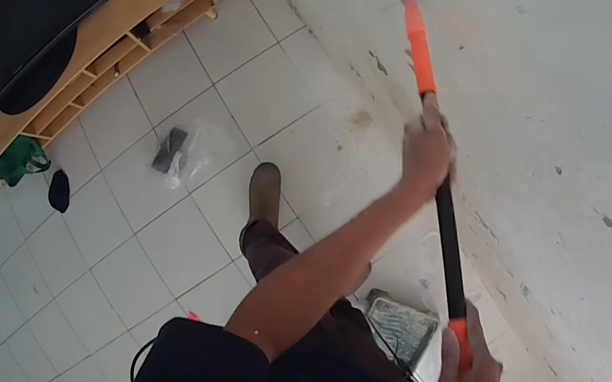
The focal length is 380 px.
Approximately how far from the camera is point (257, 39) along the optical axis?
1.402 meters

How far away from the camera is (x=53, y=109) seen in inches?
47.06

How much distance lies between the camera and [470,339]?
0.377 meters

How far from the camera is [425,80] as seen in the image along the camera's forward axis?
1.616ft

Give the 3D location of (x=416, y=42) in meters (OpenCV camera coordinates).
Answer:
(0.155, -0.213, 0.504)

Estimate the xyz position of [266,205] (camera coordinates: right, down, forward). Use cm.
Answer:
(-13.7, 5.0, 132.7)

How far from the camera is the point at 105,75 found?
125.8 centimetres

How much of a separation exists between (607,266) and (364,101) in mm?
1053

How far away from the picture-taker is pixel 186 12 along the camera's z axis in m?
1.214

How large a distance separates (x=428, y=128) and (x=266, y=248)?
2.000ft

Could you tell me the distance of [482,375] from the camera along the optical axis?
0.346 m

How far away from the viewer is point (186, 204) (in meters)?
1.405

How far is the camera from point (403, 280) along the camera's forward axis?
137.2 centimetres

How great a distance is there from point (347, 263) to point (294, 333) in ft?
0.345

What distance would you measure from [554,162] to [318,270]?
37.8 cm

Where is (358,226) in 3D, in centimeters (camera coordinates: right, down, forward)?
(5.8, 4.0, 43.1)

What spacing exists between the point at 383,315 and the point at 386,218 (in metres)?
1.037
